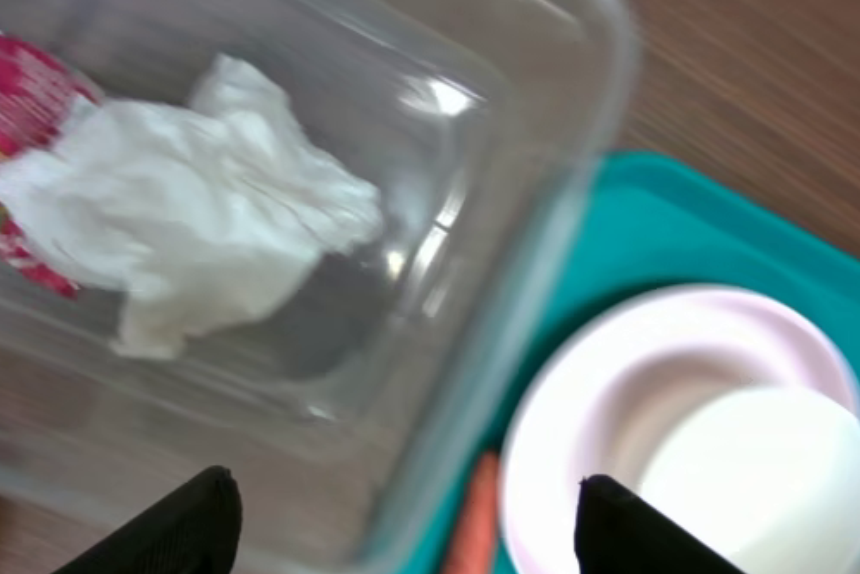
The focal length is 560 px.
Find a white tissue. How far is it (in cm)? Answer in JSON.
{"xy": [185, 207], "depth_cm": 19.4}
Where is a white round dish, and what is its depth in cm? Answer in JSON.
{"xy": [693, 342], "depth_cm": 26.9}
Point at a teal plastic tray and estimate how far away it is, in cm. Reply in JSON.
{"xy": [671, 233], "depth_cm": 26.7}
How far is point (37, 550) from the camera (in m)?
0.252
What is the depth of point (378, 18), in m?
0.234
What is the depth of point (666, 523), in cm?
7.3
